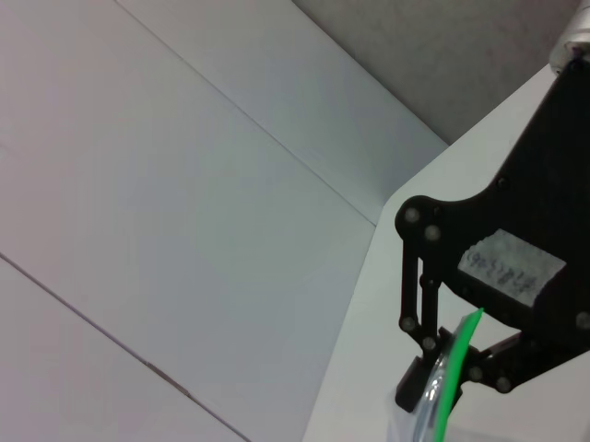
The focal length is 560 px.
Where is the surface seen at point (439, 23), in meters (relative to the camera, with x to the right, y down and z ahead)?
(0.253, -0.337, 0.952)

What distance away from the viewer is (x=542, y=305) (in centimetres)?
19.2

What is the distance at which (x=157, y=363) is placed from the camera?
535 millimetres

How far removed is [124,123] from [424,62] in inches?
22.90

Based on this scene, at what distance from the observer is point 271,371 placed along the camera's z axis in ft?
1.99

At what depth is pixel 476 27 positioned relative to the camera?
3.066 ft

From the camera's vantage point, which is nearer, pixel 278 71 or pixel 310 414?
pixel 310 414

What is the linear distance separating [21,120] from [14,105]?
0.02m

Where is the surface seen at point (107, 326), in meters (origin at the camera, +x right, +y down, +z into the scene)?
(-0.168, 0.096, 0.525)

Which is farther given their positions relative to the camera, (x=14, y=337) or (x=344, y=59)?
(x=344, y=59)

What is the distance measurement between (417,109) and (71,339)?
2.570 feet

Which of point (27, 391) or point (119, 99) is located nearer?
point (27, 391)

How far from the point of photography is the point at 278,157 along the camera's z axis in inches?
30.84

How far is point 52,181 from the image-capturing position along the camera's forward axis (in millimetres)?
563

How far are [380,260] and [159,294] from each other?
310 millimetres

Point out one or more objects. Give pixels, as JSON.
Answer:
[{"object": "zipper", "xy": [454, 369]}]

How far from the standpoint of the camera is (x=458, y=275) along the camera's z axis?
20.6 centimetres

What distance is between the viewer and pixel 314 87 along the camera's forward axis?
0.93m
